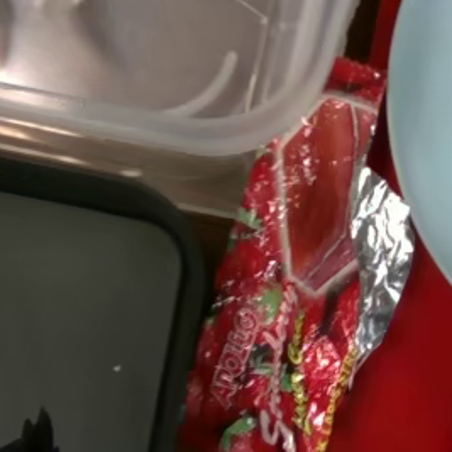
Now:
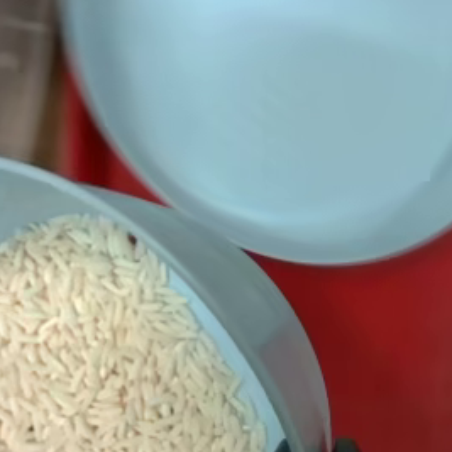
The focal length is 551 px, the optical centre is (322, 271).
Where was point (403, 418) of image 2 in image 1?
out of view
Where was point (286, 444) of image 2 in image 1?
on the gripper
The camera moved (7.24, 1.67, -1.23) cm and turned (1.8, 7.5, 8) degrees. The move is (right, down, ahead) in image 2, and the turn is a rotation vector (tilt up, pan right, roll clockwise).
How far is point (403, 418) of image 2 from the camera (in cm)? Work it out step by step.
Match in image 1: out of view, so can't triangulate
Depth ~ 24.3 cm
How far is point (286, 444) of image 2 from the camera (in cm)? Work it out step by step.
Match in image 1: it moves with the camera, so can't triangulate
Depth ~ 8.7 cm
